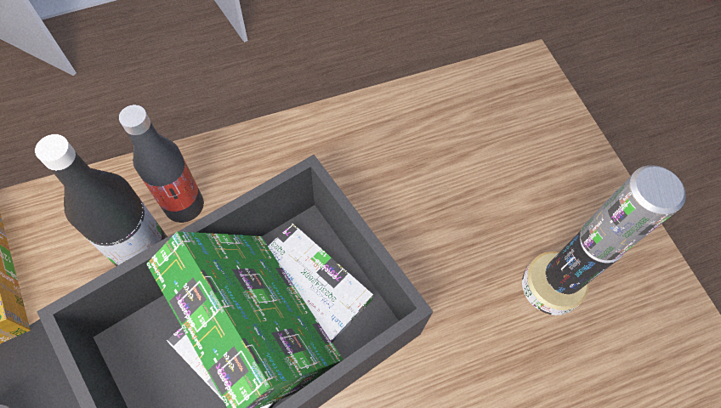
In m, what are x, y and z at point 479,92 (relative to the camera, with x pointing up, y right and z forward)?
(0.191, 0.202, 0.954)

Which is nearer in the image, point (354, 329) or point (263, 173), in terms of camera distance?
point (354, 329)

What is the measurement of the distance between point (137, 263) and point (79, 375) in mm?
136

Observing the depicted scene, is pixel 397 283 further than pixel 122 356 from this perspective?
No

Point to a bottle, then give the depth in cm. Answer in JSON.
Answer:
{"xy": [161, 167], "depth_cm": 70.1}

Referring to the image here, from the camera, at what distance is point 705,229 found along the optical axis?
5.501 feet

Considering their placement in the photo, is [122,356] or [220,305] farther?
[122,356]

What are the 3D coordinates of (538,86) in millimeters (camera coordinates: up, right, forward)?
(203, 307, 963)

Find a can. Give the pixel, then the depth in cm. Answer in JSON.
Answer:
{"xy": [633, 212], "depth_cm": 54.5}

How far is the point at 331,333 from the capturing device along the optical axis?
0.740 meters

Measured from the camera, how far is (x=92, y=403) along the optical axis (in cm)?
60.5

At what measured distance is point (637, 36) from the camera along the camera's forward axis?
6.581 feet

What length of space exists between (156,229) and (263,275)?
15.2 centimetres

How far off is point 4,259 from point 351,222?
0.486m

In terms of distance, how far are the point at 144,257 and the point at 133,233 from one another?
0.035 metres

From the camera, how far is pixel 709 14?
2.064m

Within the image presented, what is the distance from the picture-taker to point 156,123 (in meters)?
1.782

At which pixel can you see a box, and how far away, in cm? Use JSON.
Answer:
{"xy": [242, 316], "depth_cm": 61.9}

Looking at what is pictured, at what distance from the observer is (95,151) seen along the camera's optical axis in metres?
1.730

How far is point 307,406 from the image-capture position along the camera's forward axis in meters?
0.652
